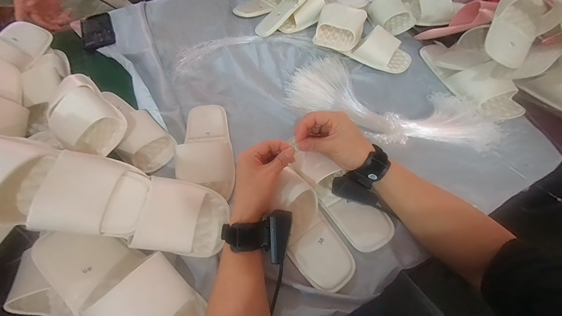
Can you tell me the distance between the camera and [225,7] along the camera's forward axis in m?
0.722

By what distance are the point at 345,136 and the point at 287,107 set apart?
0.189 m

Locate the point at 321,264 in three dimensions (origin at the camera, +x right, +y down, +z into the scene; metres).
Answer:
(0.061, 0.162, 0.360)

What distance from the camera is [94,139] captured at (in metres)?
0.384

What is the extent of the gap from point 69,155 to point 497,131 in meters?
0.710

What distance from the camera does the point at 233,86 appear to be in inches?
21.57

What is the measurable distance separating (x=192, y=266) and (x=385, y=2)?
76.1 centimetres

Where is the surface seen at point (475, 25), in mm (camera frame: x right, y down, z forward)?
(462, -315, 563)

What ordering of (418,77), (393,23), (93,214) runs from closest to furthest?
(93,214), (418,77), (393,23)

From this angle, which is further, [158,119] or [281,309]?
[158,119]

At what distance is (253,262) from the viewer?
12.40 inches

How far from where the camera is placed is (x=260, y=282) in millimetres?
318

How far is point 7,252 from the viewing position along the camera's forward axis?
12.96 inches

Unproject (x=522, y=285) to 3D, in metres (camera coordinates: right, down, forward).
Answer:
(0.280, 0.148, 0.274)

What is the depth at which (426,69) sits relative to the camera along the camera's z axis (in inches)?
22.74

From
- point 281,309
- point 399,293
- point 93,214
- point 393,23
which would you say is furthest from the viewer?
point 393,23

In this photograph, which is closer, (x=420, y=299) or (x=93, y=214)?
(x=93, y=214)

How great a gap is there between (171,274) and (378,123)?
435mm

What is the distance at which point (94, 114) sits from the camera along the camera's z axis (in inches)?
14.23

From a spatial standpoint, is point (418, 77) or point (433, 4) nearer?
point (418, 77)

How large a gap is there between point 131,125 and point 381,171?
43.8 cm

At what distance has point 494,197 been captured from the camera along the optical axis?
42.6 cm

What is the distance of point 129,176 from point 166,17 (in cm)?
58.9
